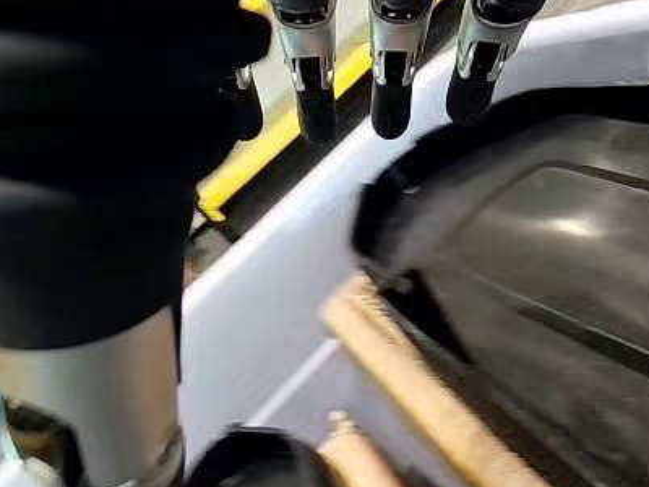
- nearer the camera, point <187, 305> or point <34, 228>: point <34, 228>
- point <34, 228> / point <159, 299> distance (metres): 0.020
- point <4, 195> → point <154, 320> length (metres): 0.026
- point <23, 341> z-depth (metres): 0.064
